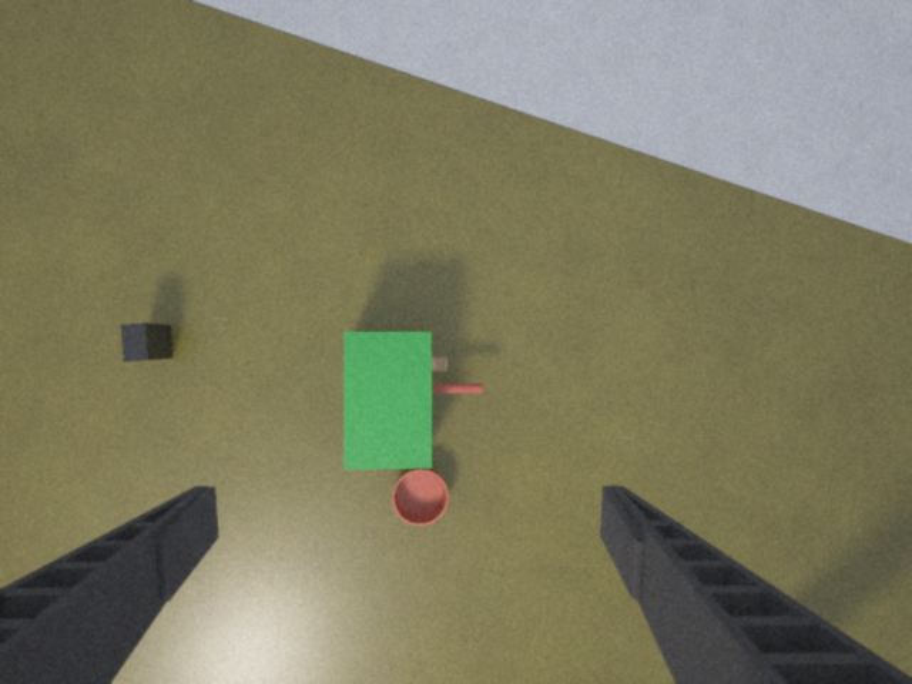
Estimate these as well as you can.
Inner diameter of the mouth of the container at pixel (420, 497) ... 4.6 centimeters
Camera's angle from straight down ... 5 degrees
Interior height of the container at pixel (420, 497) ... 2.2 centimeters
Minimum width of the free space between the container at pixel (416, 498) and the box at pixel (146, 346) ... 22.5 centimeters
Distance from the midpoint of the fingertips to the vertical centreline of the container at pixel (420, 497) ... 9.2 centimeters
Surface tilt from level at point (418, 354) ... 0 degrees
